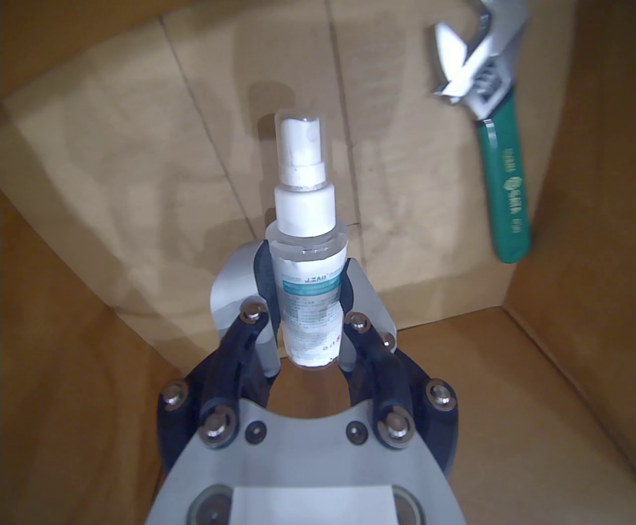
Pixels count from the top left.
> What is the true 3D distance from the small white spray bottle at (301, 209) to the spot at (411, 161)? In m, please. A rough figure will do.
As the crow flies, the small white spray bottle at (301, 209) to the spot at (411, 161) is 0.07 m.
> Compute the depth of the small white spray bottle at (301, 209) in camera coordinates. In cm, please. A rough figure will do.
The small white spray bottle at (301, 209) has a depth from the camera of 10 cm.
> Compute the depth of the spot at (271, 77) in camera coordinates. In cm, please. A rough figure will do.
The spot at (271, 77) appears at a camera distance of 10 cm.
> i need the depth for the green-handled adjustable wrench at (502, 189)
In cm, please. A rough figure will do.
The distance between the lens and the green-handled adjustable wrench at (502, 189) is 13 cm.
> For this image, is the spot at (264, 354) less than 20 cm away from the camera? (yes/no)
yes
